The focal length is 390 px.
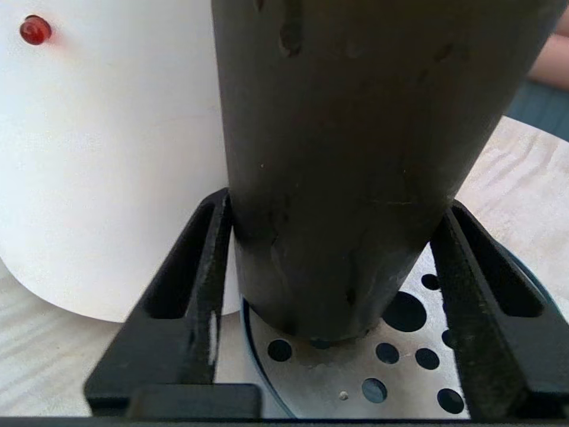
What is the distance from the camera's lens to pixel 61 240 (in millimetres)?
134

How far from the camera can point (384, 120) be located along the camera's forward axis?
0.068m

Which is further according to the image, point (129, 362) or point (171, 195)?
point (171, 195)

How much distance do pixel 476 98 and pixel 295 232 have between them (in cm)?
4.8

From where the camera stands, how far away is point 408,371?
0.400 feet

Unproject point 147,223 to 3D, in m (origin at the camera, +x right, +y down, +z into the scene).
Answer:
(-0.044, 0.003, 0.126)

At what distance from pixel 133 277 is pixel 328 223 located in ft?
0.290

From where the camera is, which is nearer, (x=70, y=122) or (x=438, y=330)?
(x=70, y=122)

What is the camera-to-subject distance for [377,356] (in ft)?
0.410

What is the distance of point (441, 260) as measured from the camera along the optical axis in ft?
0.373

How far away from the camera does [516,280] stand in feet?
0.303

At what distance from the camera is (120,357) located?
75 mm

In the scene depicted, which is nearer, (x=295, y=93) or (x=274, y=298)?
(x=295, y=93)

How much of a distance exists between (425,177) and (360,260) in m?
0.028

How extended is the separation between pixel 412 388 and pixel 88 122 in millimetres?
120

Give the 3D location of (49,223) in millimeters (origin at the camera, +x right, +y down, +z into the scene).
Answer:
(-77, 3, 128)

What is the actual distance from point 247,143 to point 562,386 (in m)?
0.076

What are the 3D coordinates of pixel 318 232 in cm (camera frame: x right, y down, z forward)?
(0.8, 0.5, 9.2)

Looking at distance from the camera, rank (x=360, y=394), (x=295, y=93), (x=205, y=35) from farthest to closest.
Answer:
(x=360, y=394)
(x=205, y=35)
(x=295, y=93)

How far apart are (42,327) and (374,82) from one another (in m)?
0.198

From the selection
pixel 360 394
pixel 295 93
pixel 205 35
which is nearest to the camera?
pixel 295 93

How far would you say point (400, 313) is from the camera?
0.139m

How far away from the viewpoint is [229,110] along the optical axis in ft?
0.285
